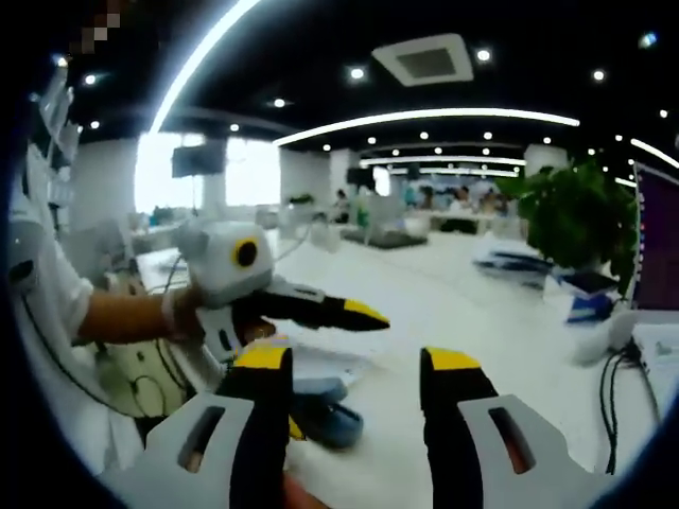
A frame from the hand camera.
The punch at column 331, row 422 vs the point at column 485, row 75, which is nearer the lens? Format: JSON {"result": "punch at column 331, row 422"}
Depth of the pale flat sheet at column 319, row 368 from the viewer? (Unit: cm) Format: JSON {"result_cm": 20.6}
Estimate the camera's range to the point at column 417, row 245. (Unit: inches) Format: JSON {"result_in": 32.8}
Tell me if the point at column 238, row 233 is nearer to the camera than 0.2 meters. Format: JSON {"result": true}
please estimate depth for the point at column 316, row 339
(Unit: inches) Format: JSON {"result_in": 10.1}
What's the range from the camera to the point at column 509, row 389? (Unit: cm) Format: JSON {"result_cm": 14.4}
